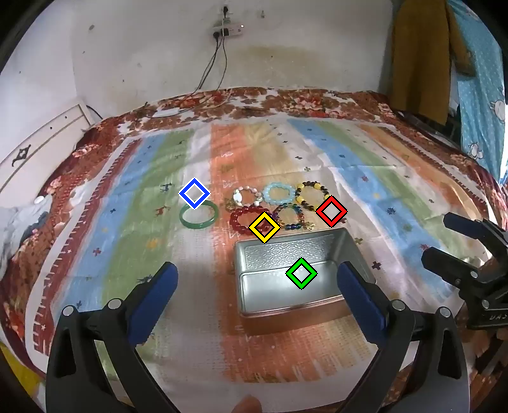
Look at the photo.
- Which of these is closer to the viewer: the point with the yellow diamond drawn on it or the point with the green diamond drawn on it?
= point with the green diamond drawn on it
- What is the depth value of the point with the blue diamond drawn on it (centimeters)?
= 38.9
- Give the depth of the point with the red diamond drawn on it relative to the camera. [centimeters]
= 34.9
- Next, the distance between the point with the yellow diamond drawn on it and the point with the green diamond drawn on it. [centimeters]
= 10.3
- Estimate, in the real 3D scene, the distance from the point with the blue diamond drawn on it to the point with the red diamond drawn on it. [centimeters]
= 27.4
